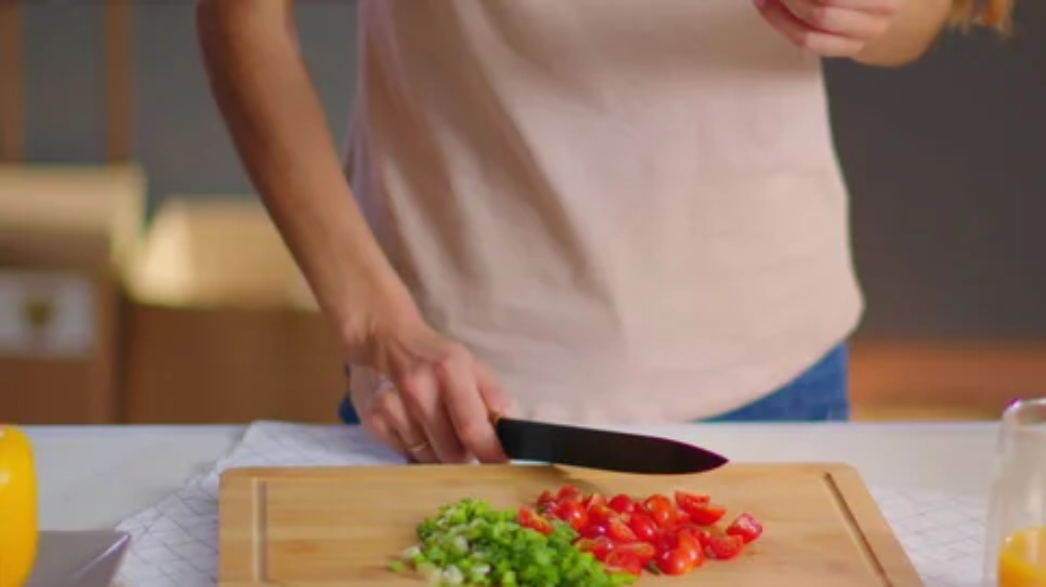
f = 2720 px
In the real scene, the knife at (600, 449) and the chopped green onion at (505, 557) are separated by 0.17 m, point to point.
